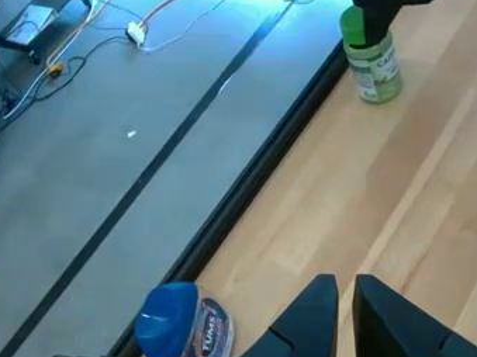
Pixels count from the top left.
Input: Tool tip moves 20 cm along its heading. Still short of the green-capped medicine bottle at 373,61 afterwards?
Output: yep
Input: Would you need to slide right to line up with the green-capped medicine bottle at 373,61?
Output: yep
